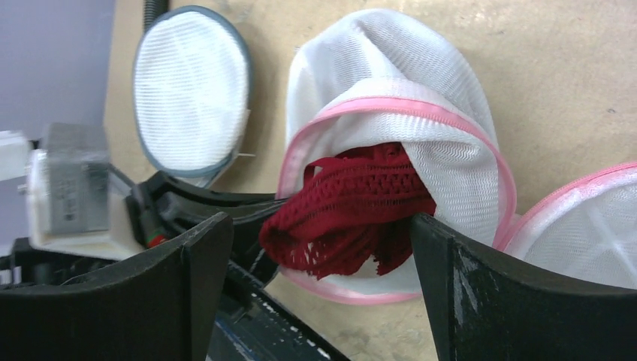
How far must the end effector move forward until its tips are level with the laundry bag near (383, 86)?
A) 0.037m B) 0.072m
A
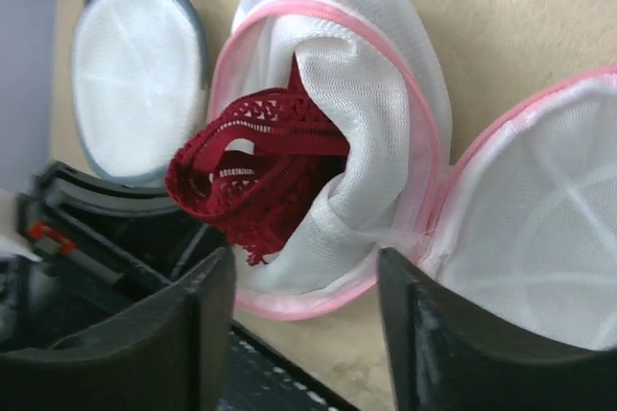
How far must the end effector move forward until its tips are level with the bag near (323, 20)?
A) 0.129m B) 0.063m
B
